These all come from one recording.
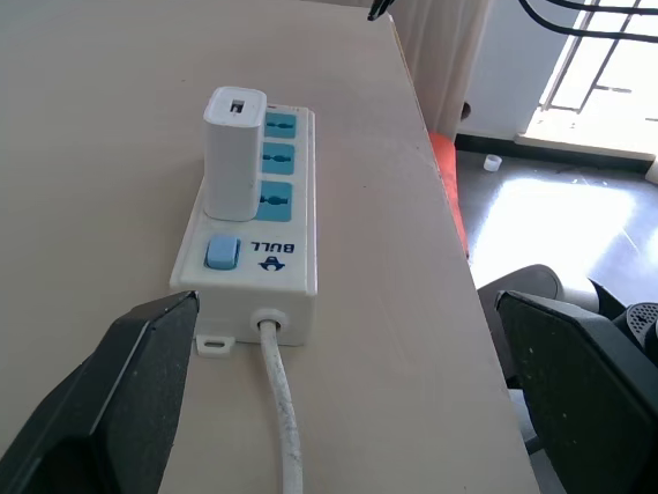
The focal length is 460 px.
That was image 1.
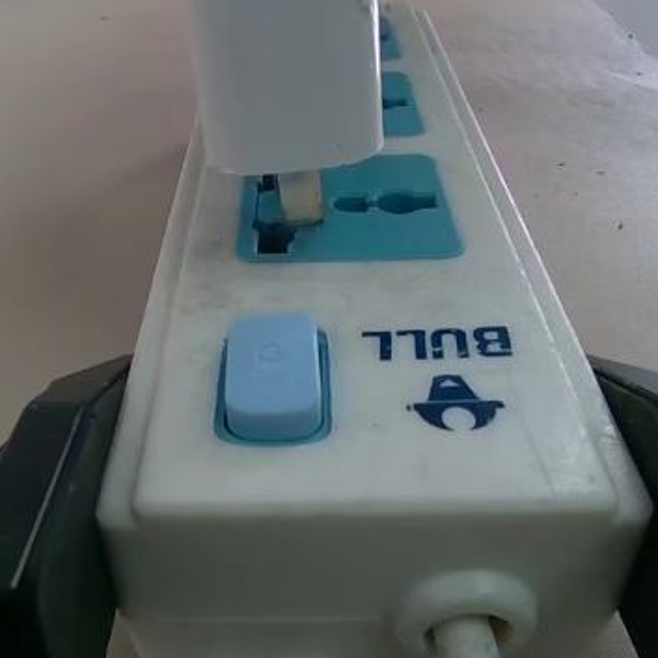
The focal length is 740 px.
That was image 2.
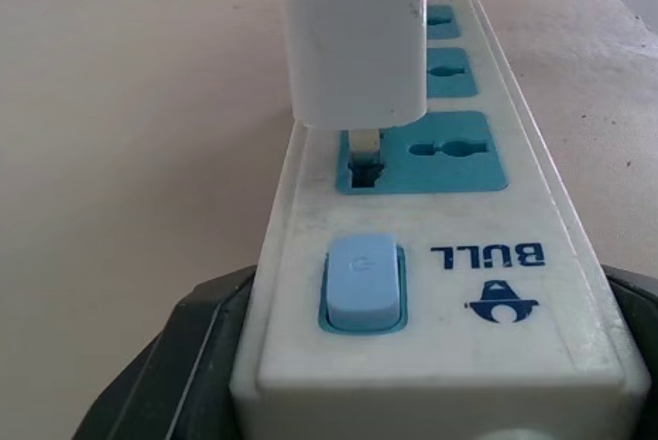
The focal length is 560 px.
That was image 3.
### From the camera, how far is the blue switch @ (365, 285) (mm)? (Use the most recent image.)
Roughly 84 mm

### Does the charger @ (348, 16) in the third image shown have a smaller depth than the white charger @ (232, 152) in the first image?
Yes

